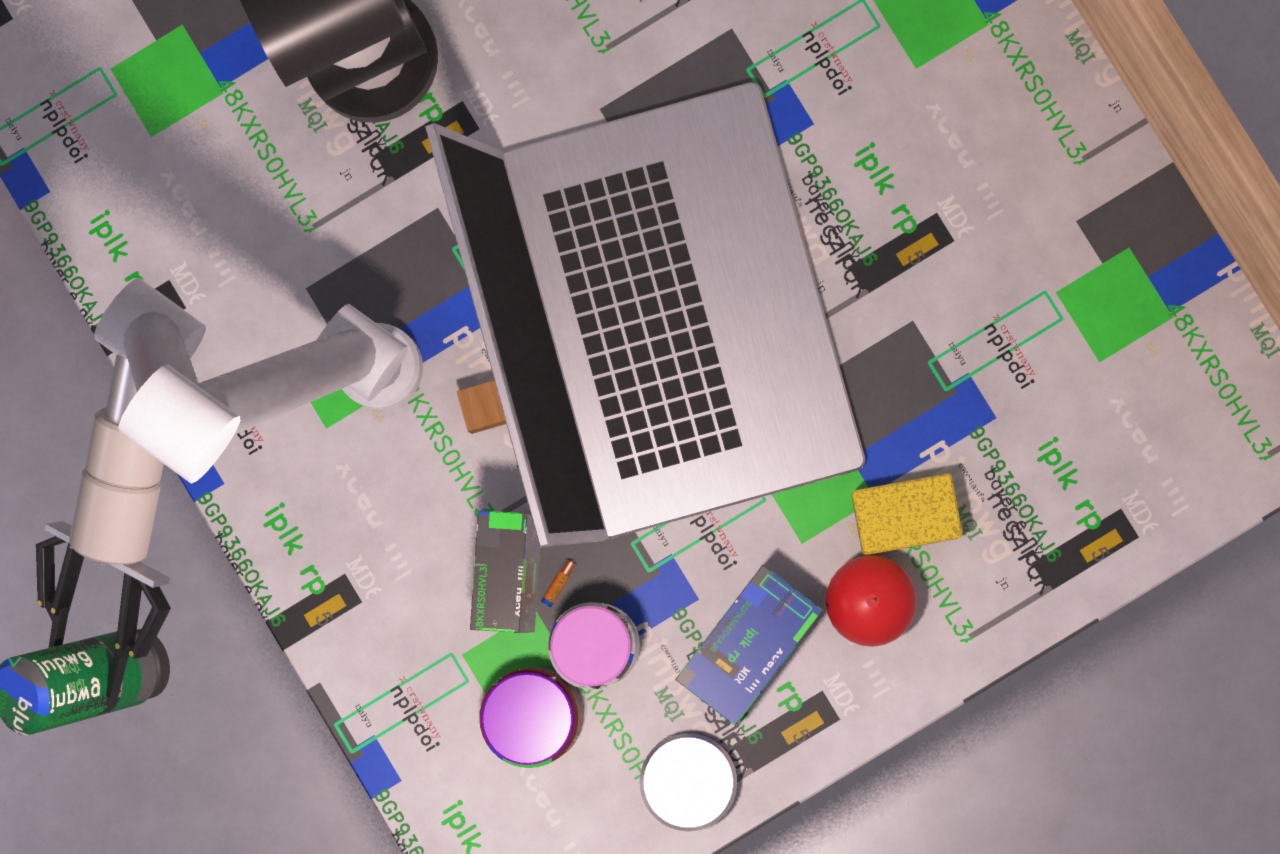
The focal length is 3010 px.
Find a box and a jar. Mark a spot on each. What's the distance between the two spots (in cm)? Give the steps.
Box: pixel (748, 645), depth ≈ 257.7 cm
Jar: pixel (531, 717), depth ≈ 255.0 cm
Gap in the image plane ≈ 19.4 cm
Depth gap = 257.7 − 255.0 = 2.7 cm
Straight-line distance = √(gap in the image plane² + depth gap²) = √(19.4² + 2.7²) = 19.6 cm
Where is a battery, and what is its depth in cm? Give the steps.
Position in the image: (558, 583)
Opposite edges: (545, 604), (571, 561)
Span in pixels = √((571 − 545)² + (604 − 561)²) = 50 px
True span ≈ 4.4 cm
Distance from the camera = focal length × true span ÷ span in pixels = 3010 × 4.4 ÷ 50 = 264.9 cm
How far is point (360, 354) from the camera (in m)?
2.46
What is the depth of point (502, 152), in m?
2.67
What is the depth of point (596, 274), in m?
2.67
